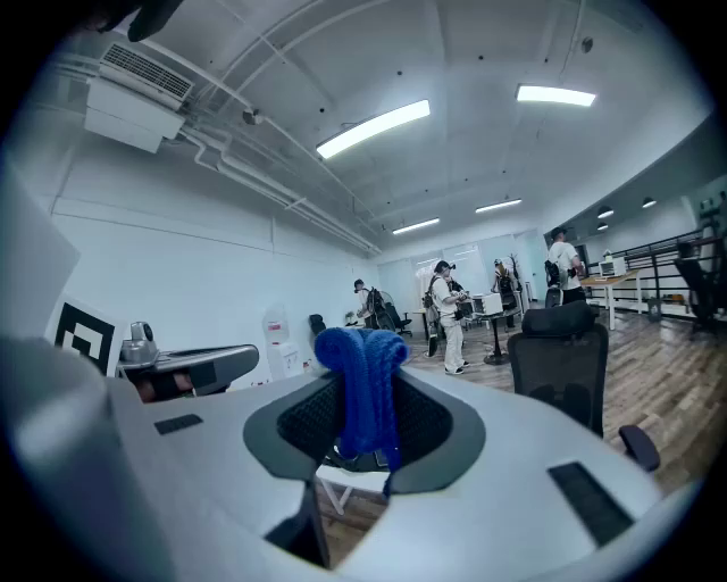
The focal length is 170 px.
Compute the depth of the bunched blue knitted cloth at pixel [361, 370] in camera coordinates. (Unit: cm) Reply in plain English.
The distance from the camera to the bunched blue knitted cloth at pixel [361, 370] is 8.9 centimetres.

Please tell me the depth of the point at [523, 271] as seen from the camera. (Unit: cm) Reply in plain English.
The distance between the lens and the point at [523, 271] is 359.8 centimetres.

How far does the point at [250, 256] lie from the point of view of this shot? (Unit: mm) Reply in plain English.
The point at [250, 256] lies at roughly 2031 millimetres from the camera.

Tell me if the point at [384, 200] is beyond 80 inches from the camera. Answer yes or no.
Yes

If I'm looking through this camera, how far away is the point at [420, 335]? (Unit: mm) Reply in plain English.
From the lens, the point at [420, 335] is about 4437 millimetres away.

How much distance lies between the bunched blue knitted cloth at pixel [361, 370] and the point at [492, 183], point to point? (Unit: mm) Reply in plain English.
The segment joining the bunched blue knitted cloth at pixel [361, 370] and the point at [492, 183] has a length of 5485 millimetres.

